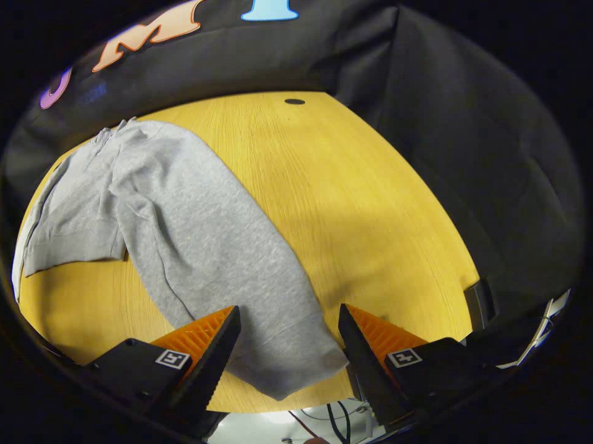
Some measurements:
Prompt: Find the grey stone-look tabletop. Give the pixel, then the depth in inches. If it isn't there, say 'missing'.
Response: missing

Prompt: Find the wooden tabletop. Give the pixel, then the depth in inches. If it isn't there, say 'missing'.
Response: column 339, row 203, 9.0 inches

